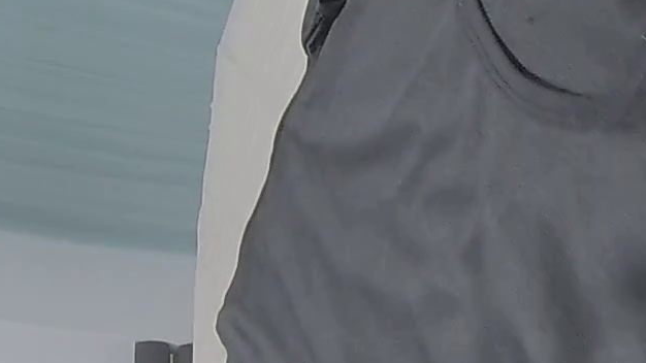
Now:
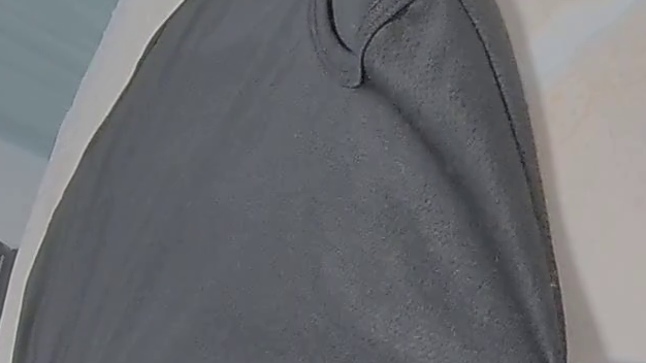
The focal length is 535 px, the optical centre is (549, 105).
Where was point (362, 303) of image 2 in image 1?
out of view
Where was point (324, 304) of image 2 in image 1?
out of view
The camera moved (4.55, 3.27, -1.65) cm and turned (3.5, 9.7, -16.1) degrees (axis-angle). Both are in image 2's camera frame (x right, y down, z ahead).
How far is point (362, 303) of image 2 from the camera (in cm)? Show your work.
Same point in image 1: out of view, so can't triangulate
Depth ≈ 13.0 cm
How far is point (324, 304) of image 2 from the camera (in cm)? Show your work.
Same point in image 1: out of view, so can't triangulate
Depth ≈ 13.9 cm
